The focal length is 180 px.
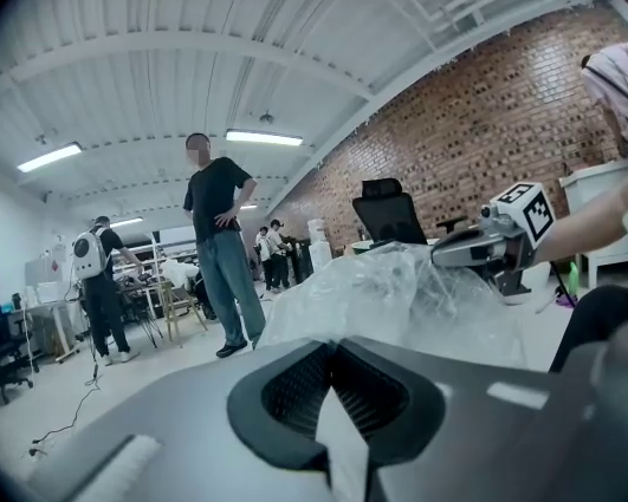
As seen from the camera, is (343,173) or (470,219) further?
(343,173)

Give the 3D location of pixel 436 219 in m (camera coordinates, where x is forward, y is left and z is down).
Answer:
(1.734, -1.388, -0.370)

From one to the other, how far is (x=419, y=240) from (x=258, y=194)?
5134mm

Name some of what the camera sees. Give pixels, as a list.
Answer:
- bag (397, 300)

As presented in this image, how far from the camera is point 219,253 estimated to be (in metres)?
1.186

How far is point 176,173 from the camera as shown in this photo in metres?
3.217

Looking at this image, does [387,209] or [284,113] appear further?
[284,113]

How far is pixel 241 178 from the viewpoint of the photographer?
1.282 meters

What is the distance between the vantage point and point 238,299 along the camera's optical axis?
47.08 inches

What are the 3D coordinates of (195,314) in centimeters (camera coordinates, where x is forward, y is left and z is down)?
(307.3, 230.4, 121.9)

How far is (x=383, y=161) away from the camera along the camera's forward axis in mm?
2208

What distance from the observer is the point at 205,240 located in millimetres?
1193

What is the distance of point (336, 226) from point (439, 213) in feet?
6.086

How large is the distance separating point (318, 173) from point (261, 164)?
139.2 cm

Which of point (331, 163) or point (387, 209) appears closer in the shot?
point (387, 209)

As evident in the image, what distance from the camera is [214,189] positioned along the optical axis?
47.89 inches

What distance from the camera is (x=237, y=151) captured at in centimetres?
315.6

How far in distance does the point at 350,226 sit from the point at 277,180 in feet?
9.455
